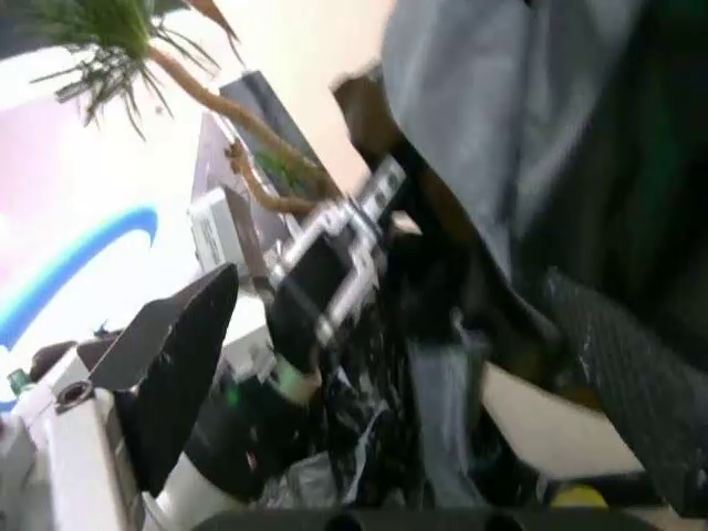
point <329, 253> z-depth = 8 inches
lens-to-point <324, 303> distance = 7 inches
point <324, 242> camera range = 8 inches
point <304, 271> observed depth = 8 inches
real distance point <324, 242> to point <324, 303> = 1 inch
